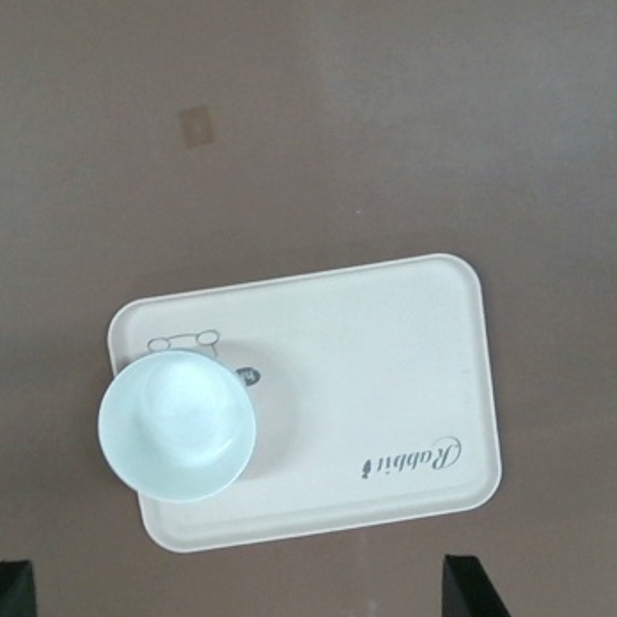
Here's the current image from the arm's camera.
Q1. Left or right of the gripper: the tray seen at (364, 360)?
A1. Right.

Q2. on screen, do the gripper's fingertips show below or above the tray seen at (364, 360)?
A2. Below.

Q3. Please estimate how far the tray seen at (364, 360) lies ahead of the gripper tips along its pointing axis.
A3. 40.9 centimetres.

